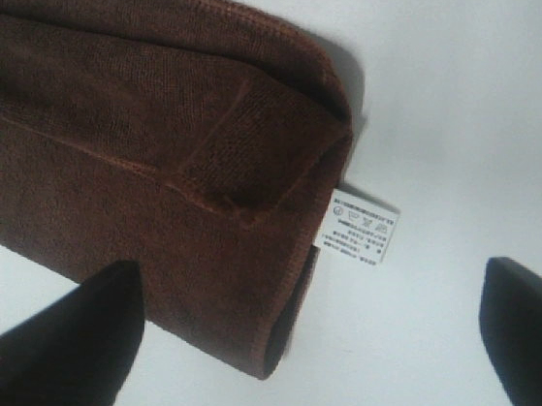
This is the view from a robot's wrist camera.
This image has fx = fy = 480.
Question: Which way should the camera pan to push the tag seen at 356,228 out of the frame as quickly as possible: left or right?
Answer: left

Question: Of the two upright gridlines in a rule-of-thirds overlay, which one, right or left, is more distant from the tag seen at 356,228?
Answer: left

